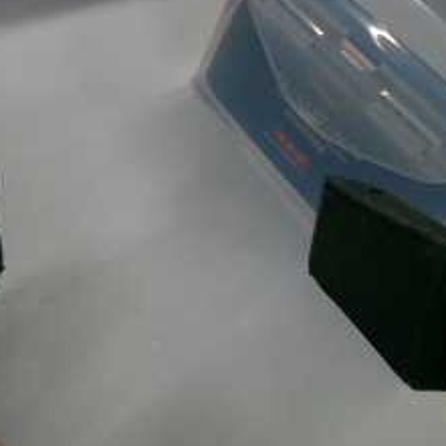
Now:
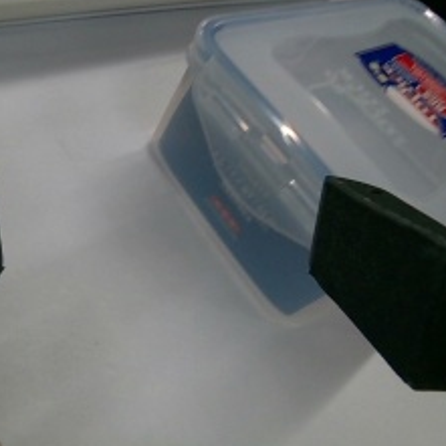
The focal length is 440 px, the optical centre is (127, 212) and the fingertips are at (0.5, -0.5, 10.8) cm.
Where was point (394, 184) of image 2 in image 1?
out of view
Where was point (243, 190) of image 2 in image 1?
[315, 114]
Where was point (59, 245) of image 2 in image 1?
[87, 200]
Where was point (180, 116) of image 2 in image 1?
[233, 33]
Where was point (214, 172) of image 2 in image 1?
[279, 97]
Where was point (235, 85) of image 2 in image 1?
out of view
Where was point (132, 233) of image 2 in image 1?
[177, 179]
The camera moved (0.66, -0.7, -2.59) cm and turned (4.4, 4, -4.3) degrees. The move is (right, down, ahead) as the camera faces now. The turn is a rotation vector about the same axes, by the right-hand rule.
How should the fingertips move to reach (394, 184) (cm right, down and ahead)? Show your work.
Match in image 1: out of view, so can't triangulate
Estimated depth ≈ 15.0 cm
Right of the camera = (x - centre x) * depth / focal length = (394 - 127) * 15.0 / 440 = 9.1 cm
Down from the camera = (y - centre y) * depth / focal length = (184 - 212) * 15.0 / 440 = -1.0 cm
From the fingertips = (right, down, depth) - fingertips = (9.1, -1.0, 15.0) - (0.5, -0.5, 10.8) = (8.6, -0.5, 4.2) cm
If I closed now, would that point be between the fingertips? no
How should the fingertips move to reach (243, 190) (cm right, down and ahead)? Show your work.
Match in image 1: (315, 114)
Lens distortion: small
Corrected for the turn = (315, 114) rotated by (-4.4, -4, 4.3) degrees = (283, 164)
Shift in x = 283 - 243 = 40 px
Pixels from centre = 283 - 127 = 156 px
Depth = (focal length * move right - pixels from centre * move ahead) / shift = (440 * 0.66 - 156 * (-2.59)) / 40 = (290.4 - (-404.04)) / 40 = 694.44 / 40 = 17.4 cm
Right of the camera = (x - centre x) * depth / focal length = (243 - 127) * 17.4 / 440 = 4.6 cm
Down from the camera = (y - centre y) * depth / focal length = (190 - 212) * 17.4 / 440 = -0.9 cm
From the fingertips = (right, down, depth) - fingertips = (4.6, -0.9, 17.4) - (0.5, -0.5, 10.8) = (4.1, -0.4, 6.6) cm
If I closed now, would that point be between the fingertips? no
